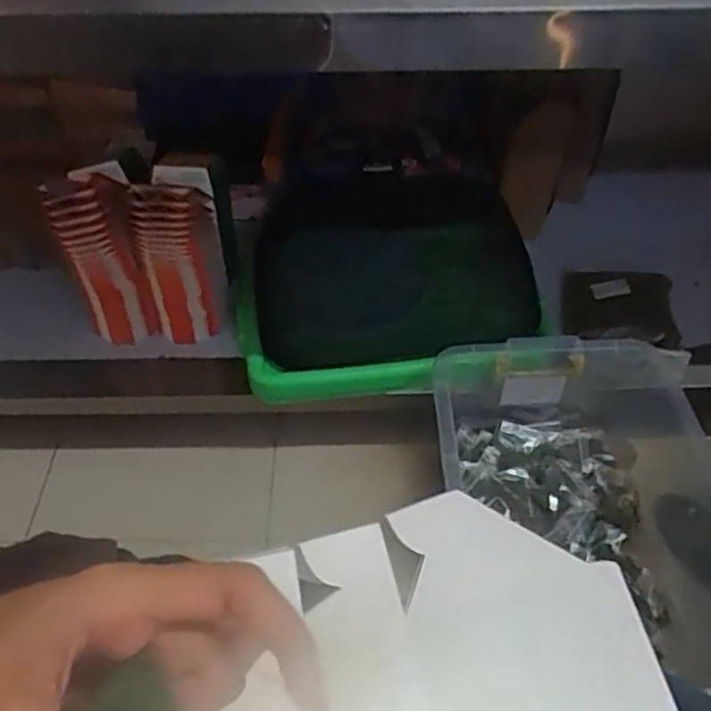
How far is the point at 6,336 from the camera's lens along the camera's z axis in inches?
51.19

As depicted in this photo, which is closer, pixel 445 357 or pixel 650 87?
pixel 445 357

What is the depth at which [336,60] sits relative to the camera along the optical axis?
63.8 cm

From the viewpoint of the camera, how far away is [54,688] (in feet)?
0.674

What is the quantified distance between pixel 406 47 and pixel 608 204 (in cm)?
87.3

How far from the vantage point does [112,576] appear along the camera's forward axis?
0.217 meters

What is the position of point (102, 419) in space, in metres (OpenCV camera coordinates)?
(-0.417, 0.105, 1.104)

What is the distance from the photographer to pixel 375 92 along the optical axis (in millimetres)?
1217

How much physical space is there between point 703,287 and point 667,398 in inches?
13.07

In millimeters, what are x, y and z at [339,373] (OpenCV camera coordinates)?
(-25, 29, 1057)

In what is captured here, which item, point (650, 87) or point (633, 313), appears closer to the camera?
point (633, 313)

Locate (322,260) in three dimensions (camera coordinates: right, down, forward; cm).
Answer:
(-6.0, -17.2, 121.1)

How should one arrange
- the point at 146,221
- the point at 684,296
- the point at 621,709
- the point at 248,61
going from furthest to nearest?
the point at 684,296 > the point at 146,221 > the point at 248,61 > the point at 621,709

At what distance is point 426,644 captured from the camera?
387mm

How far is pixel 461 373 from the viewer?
1054mm

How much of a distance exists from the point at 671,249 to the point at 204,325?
904 mm

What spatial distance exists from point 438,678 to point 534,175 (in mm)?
1019

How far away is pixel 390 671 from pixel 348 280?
877 millimetres

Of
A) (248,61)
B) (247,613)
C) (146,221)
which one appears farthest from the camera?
(146,221)

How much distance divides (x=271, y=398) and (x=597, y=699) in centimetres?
77.8

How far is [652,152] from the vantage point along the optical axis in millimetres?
1677

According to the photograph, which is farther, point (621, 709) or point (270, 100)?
point (270, 100)

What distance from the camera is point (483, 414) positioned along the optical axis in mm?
1107
